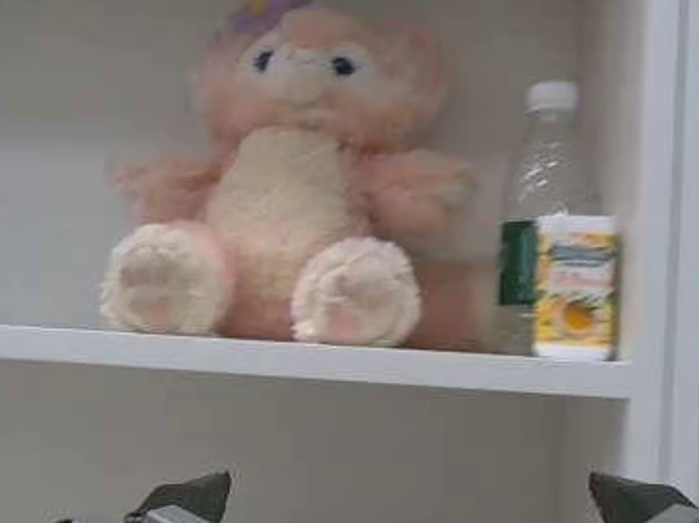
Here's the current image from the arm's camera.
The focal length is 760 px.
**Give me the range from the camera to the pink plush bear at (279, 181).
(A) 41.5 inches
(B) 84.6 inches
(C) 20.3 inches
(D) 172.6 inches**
(C)

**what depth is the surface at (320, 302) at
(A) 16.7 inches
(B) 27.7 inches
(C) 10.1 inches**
(A)

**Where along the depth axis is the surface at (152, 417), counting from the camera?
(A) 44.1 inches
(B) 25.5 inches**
(B)

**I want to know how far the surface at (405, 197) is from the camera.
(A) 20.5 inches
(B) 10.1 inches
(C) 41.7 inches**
(A)

